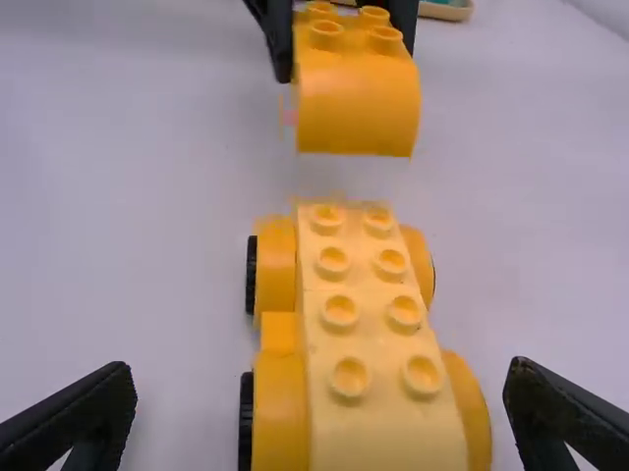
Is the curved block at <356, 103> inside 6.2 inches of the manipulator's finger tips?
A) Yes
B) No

A

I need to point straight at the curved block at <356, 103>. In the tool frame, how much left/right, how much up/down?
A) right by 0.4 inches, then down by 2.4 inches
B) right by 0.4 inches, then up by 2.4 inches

B

